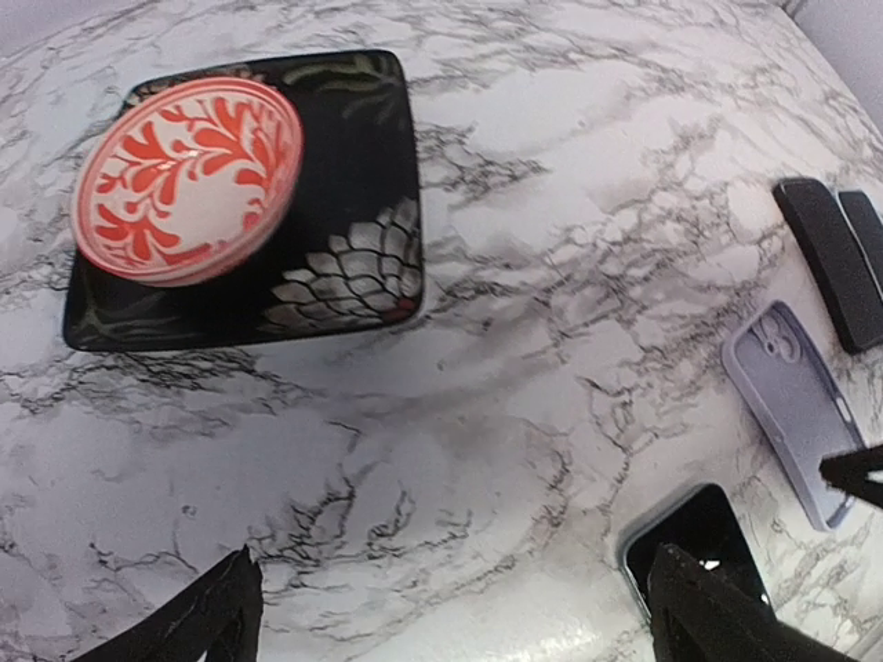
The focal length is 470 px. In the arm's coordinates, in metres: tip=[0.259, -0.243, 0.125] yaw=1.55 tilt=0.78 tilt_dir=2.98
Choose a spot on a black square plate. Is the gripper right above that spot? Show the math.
Black square plate: pixel (352, 166)
Spot straight below the gripper: (422, 539)
Offset right in the image: about -0.041 m
Offset up in the image: about 0.193 m
Image right, in the arm's axes = (cos(yaw), sin(yaw)) = (cos(1.55), sin(1.55)) = (0.021, 1.000)
Image up, in the arm's axes = (-sin(yaw), cos(yaw)) = (-1.000, 0.021)
Move = offset right * image right + offset up * image up = -0.041 * (0.021, 1.000) + 0.193 * (-1.000, 0.021) = (-0.194, -0.037) m
Target = tip + move = (0.259, -0.243) + (-0.194, -0.037) = (0.065, -0.280) m
Length of the move = sqrt((-0.194)^2 + (-0.037)^2) = 0.197 m
Lined up (within 0.02 m)? 0.197 >= 0.02, so no
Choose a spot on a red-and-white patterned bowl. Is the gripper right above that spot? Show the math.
Red-and-white patterned bowl: pixel (186, 181)
Spot straight below the gripper: (422, 539)
Offset right in the image: about -0.131 m
Offset up in the image: about 0.173 m
Image right, in the arm's axes = (cos(yaw), sin(yaw)) = (cos(1.55), sin(1.55)) = (0.021, 1.000)
Image up, in the arm's axes = (-sin(yaw), cos(yaw)) = (-1.000, 0.021)
Move = offset right * image right + offset up * image up = -0.131 * (0.021, 1.000) + 0.173 * (-1.000, 0.021) = (-0.176, -0.127) m
Target = tip + move = (0.259, -0.243) + (-0.176, -0.127) = (0.083, -0.370) m
Length of the move = sqrt((-0.176)^2 + (-0.127)^2) = 0.217 m
Lined up (within 0.02 m)? 0.217 >= 0.02, so no
